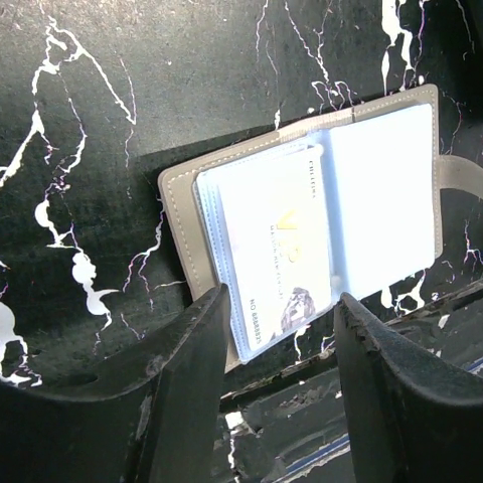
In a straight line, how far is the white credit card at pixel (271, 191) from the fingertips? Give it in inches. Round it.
That's about 2 inches.

